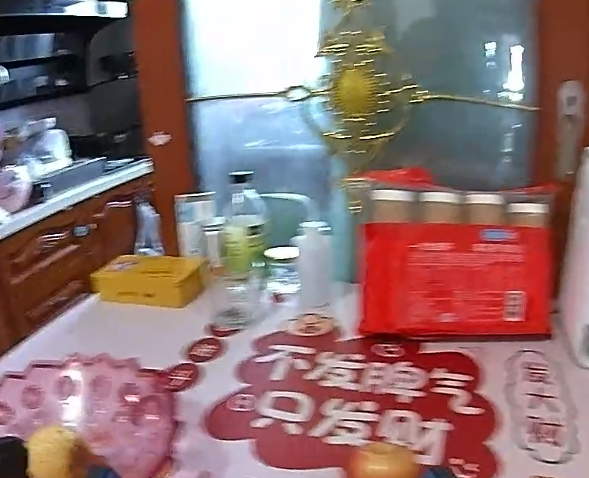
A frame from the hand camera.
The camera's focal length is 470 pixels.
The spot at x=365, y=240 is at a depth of 0.63 m.
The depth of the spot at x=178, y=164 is 0.86 m.
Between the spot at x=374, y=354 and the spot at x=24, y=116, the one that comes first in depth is the spot at x=374, y=354.
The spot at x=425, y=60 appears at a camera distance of 0.70 m.
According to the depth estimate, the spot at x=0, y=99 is 1.77 m from the camera.
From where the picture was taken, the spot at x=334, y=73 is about 0.75 m away.
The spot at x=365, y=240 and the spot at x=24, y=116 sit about 2.00 m from each other.
